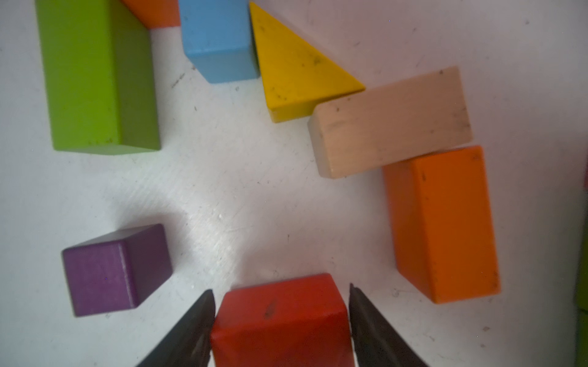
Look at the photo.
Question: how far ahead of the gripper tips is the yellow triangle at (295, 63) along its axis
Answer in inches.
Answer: About 1.4 inches.

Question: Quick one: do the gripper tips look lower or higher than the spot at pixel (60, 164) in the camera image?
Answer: Lower.

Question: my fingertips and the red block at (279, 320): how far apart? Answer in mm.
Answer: About 15 millimetres.

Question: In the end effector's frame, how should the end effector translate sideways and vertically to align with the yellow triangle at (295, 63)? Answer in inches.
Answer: Right by 0.2 inches and up by 3.6 inches.

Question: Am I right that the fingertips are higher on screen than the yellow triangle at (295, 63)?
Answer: No.

